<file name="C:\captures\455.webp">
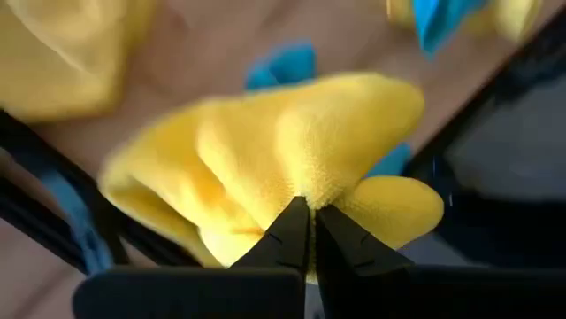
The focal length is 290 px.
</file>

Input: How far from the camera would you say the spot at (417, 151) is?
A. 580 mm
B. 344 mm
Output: B
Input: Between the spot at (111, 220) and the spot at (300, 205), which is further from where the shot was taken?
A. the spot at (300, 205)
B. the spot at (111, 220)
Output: B
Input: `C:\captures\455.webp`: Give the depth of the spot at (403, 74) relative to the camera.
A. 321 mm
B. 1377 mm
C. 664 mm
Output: A
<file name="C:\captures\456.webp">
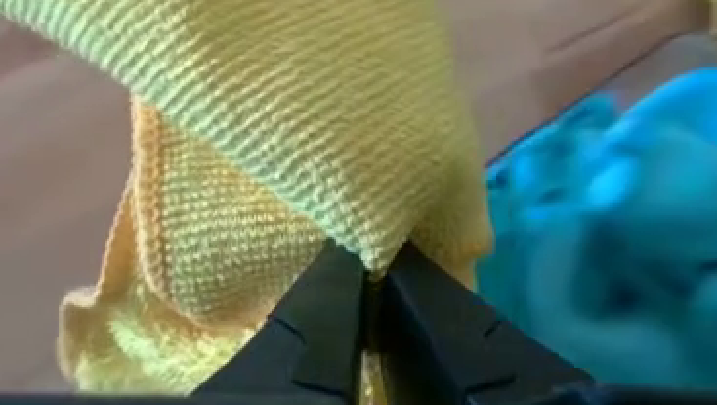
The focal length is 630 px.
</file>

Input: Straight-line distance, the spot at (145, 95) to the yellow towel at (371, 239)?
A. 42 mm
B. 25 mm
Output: A
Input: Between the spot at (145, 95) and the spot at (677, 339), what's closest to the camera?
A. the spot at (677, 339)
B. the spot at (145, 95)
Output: B
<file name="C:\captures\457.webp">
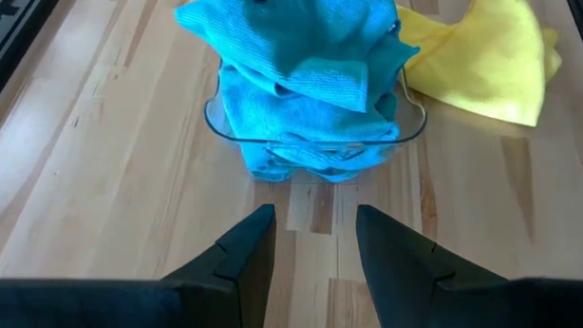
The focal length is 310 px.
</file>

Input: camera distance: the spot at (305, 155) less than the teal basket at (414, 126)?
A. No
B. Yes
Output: B
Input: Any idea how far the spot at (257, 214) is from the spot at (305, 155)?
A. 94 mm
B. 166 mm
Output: B
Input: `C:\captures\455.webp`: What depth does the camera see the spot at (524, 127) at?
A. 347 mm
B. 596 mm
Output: A
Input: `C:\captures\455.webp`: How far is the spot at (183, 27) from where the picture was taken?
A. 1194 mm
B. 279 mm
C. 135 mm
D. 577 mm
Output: B
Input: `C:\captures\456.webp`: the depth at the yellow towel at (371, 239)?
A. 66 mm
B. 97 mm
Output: B
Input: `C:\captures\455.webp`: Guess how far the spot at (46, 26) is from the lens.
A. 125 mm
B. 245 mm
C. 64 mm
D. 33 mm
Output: B
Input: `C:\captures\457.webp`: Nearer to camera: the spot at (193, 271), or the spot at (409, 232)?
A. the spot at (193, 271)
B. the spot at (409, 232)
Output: A
